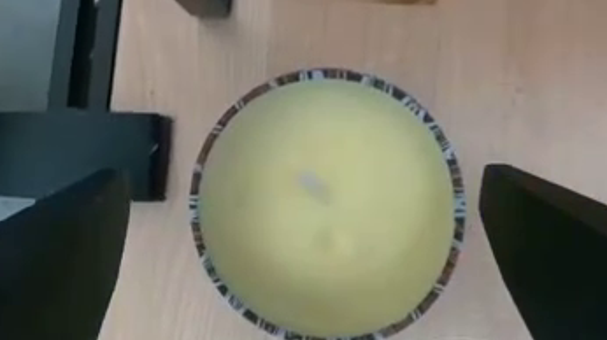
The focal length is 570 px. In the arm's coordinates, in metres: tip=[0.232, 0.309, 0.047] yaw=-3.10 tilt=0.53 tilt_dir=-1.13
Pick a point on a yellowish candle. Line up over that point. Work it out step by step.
Yellowish candle: pixel (328, 204)
Spot straight below the gripper: (313, 186)
Error right in the image ≈ 0.004 m
Error up in the image ≈ -0.003 m
Image right, in the arm's axes = (cos(yaw), sin(yaw)) = (cos(-3.10), sin(-3.10)) = (-0.999, -0.042)
Image up, in the arm's axes = (-sin(yaw), cos(yaw)) = (0.042, -0.999)
Move = error right × image right + error up × image up = 0.004 × (-0.999, -0.042) + (-0.003) × (0.042, -0.999) = (-0.004, 0.003) m
New position = tip + move = (0.232, 0.309) + (-0.004, 0.003) = (0.228, 0.312) m
Length of the move = √((-0.004)² + 0.003²) = 0.005 m
Lined up before the move (within 0.02 m)? 0.005 < 0.02, so yes
